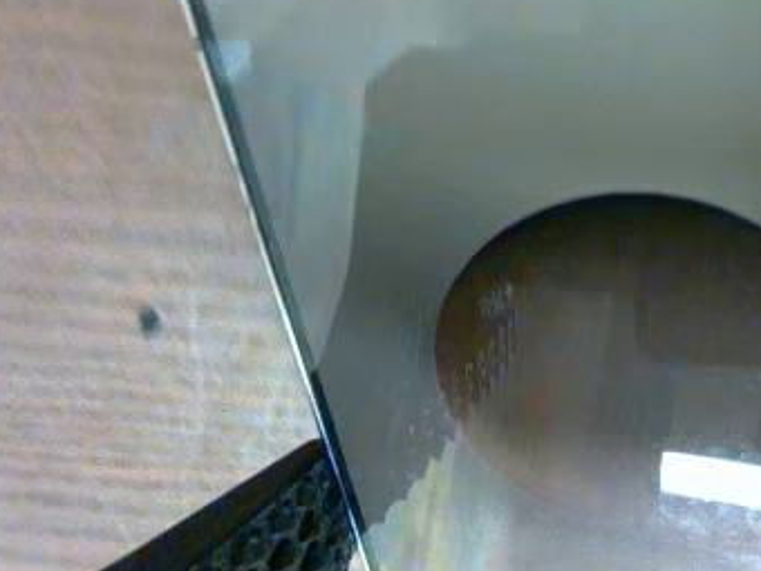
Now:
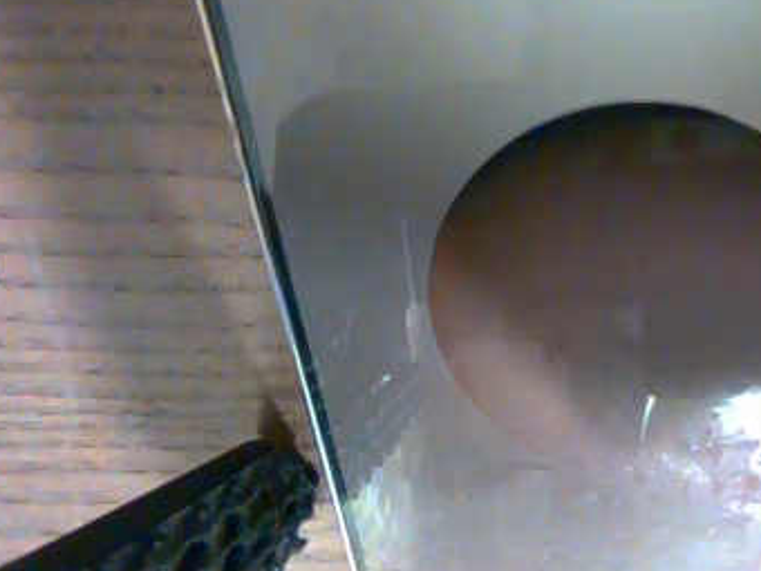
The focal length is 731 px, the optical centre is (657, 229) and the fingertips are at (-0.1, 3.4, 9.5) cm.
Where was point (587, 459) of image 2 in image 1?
[590, 508]
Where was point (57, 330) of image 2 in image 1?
[198, 372]
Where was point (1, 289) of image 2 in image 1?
[162, 337]
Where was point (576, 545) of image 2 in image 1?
out of view
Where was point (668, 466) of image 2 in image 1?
[666, 518]
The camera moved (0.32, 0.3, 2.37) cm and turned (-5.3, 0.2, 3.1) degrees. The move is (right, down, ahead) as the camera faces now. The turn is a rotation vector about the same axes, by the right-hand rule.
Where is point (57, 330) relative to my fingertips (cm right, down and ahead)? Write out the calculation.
Same point in image 1: (198, 372)
Lens distortion: small
With the camera's turn undone = (198, 372) rotated by (5.3, -0.2, -3.1) degrees = (208, 327)
Parallax in x = 208 - 57 = 151 px
Pixels from centre = 208 - 657 = -449 px
Depth = (focal length · move right - pixels from centre · move ahead) / parallax = (731 · 0.32 - (-449) · 2.37) / 151 = (233.92 - (-1064.13)) / 151 = 1298.05 / 151 = 8.6 cm
Right of the camera = (x - centre x) · depth / focal length = (57 - 657) · 8.6 / 731 = -7.1 cm
Down from the camera = (y - centre y) · depth / focal length = (330 - 229) · 8.6 / 731 = 1.2 cm
Offset = (right, down, depth) - fingertips = (-7.1, 1.2, 8.6) - (-0.1, 3.4, 9.5) = (-7.0, -2.2, -0.9) cm
Between the fingers? no
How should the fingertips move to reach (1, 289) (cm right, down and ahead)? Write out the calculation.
Same point in image 1: (162, 337)
Lens distortion: small
With the camera's turn undone = (162, 337) rotated by (5.3, -0.2, -3.1) degrees = (168, 295)
Parallax in x = 168 - 1 = 167 px
Pixels from centre = 168 - 657 = -489 px
Depth = (focal length · move right - pixels from centre · move ahead) / parallax = (731 · 0.32 - (-489) · 2.37) / 167 = (233.92 - (-1158.93)) / 167 = 1392.85 / 167 = 8.3 cm
Right of the camera = (x - centre x) · depth / focal length = (1 - 657) · 8.3 / 731 = -7.4 cm
Down from the camera = (y - centre y) · depth / focal length = (289 - 229) · 8.3 / 731 = 0.7 cm
Offset = (right, down, depth) - fingertips = (-7.4, 0.7, 8.3) - (-0.1, 3.4, 9.5) = (-7.3, -2.7, -1.2) cm
Between the fingers? no
